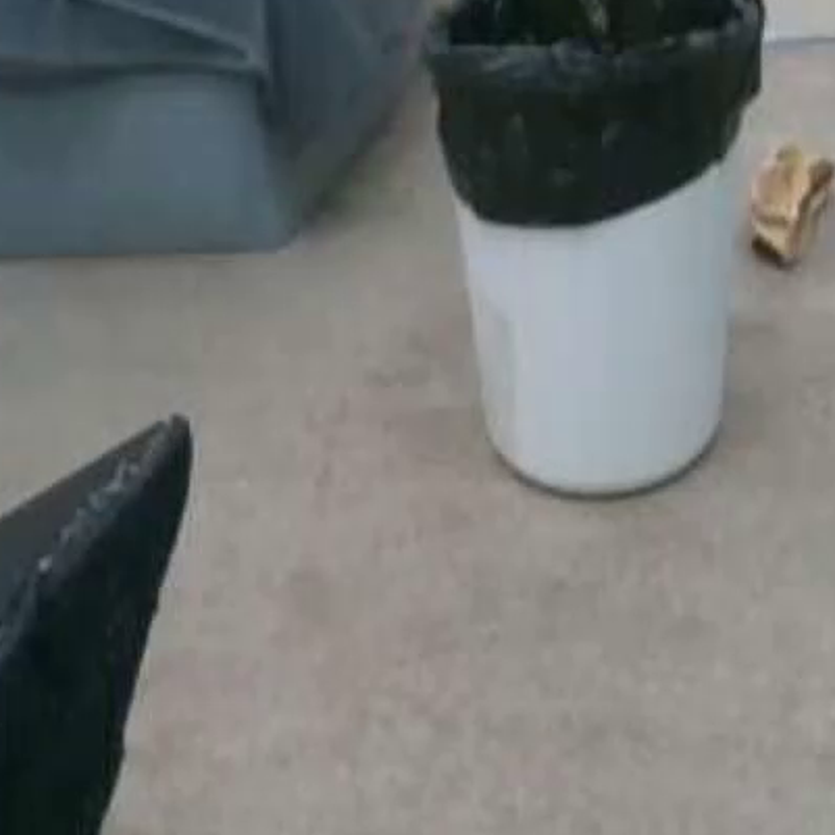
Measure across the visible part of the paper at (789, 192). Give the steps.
Real span ≈ 12.3 cm
Edges: (759, 255), (808, 154)
Span in the image = √((808 − 759)² + (255 − 154)²) = 112 px
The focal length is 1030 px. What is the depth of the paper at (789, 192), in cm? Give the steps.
Distance = focal length × real span ÷ span in the image = 1030 × 12.3 ÷ 112 = 113.1 cm
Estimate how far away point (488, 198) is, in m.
0.723
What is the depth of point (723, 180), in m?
0.735
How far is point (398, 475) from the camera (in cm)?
84.0
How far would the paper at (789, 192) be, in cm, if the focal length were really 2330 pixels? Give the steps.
Distance = focal length × real span ÷ span in the image = 2330 × 12.3 ÷ 112 = 255.9 cm
